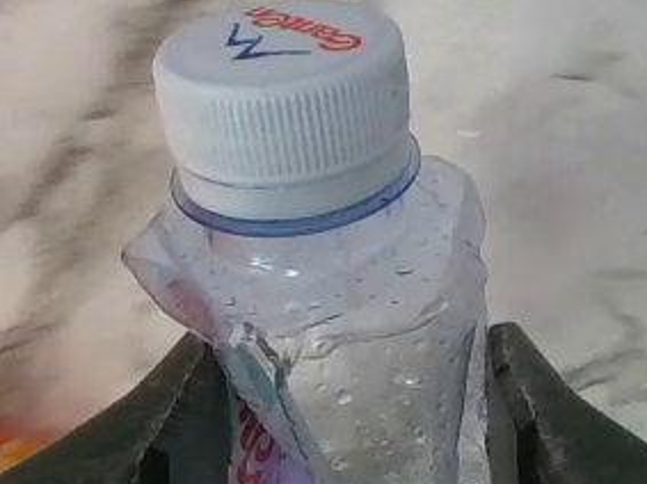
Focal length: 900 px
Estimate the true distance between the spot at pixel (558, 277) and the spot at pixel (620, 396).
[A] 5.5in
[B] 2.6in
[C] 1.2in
C
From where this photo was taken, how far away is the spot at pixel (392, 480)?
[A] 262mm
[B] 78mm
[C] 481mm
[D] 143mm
D
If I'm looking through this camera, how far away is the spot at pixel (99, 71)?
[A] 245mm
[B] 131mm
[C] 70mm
A
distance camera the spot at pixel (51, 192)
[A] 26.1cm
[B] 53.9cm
A
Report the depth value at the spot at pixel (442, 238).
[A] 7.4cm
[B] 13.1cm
B
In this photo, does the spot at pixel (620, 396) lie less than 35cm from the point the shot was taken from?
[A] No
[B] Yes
B
